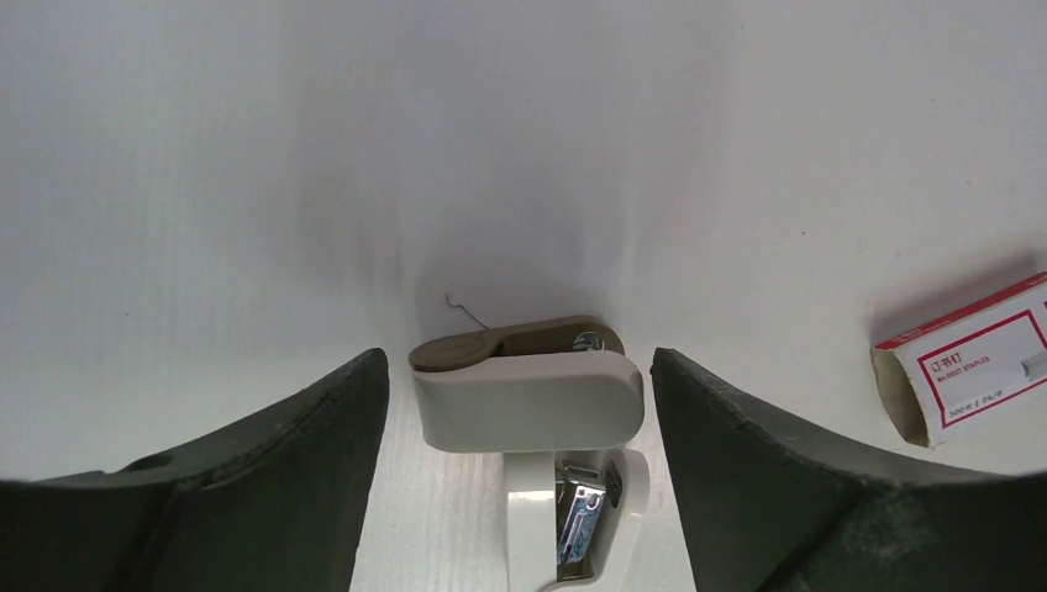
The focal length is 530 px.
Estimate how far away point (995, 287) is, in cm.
18.8
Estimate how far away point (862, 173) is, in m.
0.175
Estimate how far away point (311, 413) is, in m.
0.097
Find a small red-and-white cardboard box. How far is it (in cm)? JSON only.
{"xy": [961, 369], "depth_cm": 17.4}
